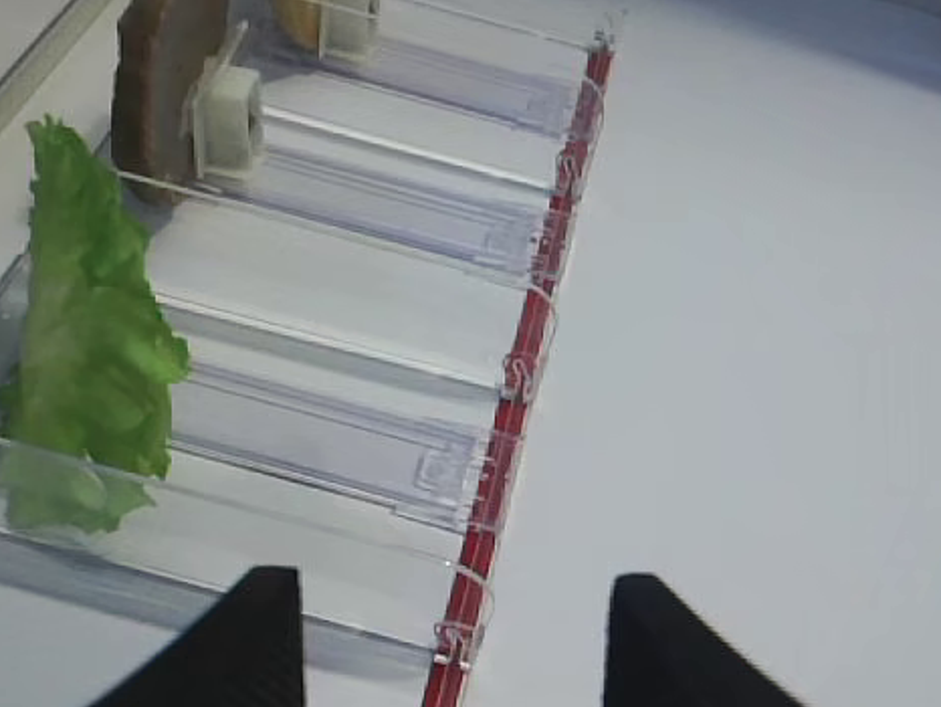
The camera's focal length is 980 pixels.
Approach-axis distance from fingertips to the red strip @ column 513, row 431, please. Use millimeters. 220 millimeters
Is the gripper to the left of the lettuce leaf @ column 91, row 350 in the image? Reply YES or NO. NO
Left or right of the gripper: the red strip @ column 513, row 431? right
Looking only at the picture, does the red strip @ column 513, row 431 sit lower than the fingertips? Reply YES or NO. NO
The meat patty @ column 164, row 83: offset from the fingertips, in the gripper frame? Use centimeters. 9.9 centimeters to the left / 5.0 centimeters up / 24.5 centimeters forward
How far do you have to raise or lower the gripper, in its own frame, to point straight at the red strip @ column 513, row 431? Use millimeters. 65 millimeters down
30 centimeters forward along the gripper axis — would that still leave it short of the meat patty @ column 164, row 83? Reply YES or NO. NO
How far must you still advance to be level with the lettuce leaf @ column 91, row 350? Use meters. 0.147 meters
